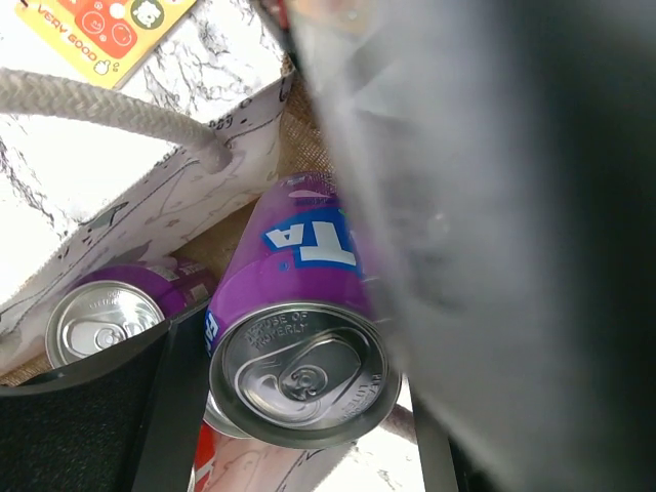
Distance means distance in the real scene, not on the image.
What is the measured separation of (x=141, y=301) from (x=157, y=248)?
92mm

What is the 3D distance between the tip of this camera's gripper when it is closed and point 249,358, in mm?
43

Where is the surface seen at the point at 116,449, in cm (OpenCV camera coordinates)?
(-3.9, 3.6, 7.1)

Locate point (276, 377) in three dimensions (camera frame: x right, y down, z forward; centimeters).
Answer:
(-1.6, 3.5, 11.2)

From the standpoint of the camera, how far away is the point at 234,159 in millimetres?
189

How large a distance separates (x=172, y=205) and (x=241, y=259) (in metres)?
0.117

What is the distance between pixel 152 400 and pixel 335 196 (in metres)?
0.099

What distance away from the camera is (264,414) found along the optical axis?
118 mm

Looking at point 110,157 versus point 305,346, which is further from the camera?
point 110,157

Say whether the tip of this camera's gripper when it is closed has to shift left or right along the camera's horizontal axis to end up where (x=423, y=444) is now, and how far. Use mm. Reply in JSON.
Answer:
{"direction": "right", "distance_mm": 32}

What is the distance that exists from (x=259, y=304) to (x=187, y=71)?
24.8 centimetres

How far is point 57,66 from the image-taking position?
0.278 metres

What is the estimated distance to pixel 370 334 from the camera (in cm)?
10.8

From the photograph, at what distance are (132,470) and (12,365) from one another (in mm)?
189

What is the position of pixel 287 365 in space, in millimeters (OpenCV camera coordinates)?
(-12, 31, 111)

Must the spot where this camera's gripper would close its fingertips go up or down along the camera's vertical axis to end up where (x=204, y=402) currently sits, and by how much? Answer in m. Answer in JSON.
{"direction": "down", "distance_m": 0.027}

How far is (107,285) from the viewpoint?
18.2 cm

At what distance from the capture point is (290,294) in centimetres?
10.5

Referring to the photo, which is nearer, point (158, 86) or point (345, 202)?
point (345, 202)

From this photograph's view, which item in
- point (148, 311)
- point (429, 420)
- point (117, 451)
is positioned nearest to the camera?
point (117, 451)

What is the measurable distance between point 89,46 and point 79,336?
8.20 inches

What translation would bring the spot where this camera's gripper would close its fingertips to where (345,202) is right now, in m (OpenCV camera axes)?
(0.013, -0.037, 0.006)

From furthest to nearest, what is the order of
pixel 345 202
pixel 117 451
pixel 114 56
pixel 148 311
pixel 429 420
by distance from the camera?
pixel 114 56
pixel 148 311
pixel 345 202
pixel 429 420
pixel 117 451

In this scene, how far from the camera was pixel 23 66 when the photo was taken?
0.277 metres

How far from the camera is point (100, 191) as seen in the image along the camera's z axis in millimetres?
287

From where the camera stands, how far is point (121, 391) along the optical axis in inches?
2.86

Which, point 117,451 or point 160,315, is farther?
point 160,315
